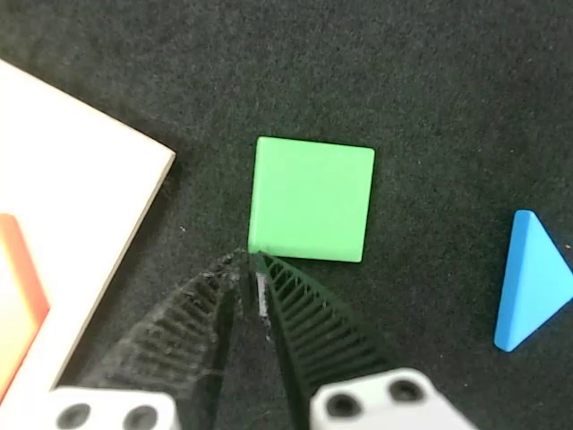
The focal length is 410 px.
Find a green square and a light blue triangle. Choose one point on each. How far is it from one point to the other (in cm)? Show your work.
Green square: pixel (312, 199), depth ≈ 12.5 cm
Light blue triangle: pixel (528, 278), depth ≈ 13.6 cm
Difference across the image ≈ 7.8 cm
Depth difference = 13.6 - 12.5 = 1.1 cm
Total distance = sqrt(difference across the image^2 + depth difference^2) = sqrt(7.8^2 + 1.1^2) = 7.9 cm
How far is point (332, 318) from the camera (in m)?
0.10
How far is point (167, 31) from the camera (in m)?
0.12
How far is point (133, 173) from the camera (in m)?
0.12
